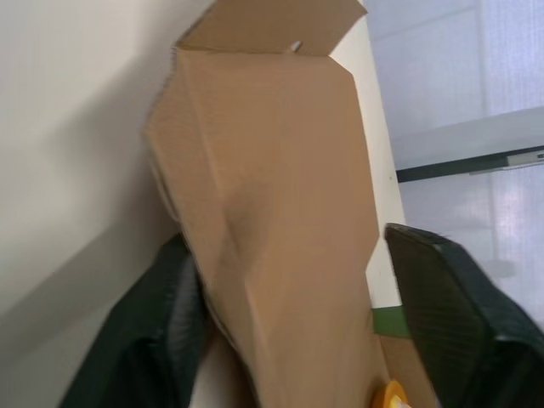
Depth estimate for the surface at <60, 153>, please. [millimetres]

It's roughly 80 mm from the lens.

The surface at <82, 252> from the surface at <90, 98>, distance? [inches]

Roughly 1.6 in in a straight line.

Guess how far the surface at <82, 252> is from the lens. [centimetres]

Roughly 8.1 cm.

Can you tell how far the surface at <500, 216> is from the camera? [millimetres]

It's roughly 862 mm from the lens.

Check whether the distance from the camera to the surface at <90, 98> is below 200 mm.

Yes

